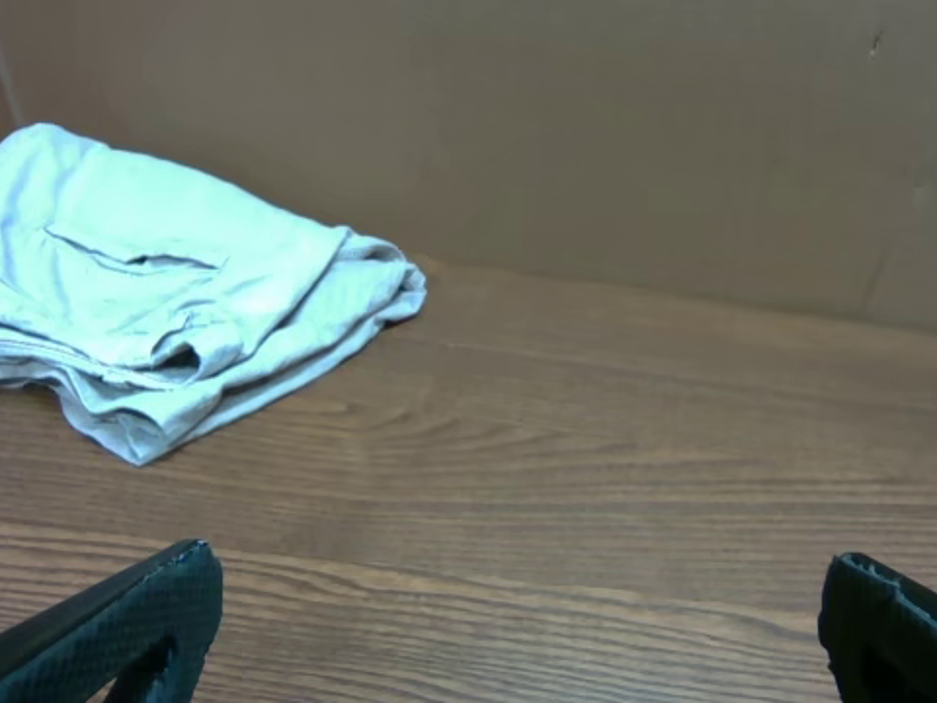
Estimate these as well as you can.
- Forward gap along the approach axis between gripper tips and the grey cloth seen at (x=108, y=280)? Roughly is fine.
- 32 centimetres
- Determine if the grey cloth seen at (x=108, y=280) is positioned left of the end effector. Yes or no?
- Yes
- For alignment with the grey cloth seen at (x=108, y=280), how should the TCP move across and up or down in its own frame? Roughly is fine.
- Left 27 centimetres, down 6 centimetres
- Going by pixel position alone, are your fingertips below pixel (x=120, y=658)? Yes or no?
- No
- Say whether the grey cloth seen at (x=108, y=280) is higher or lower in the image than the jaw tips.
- Higher
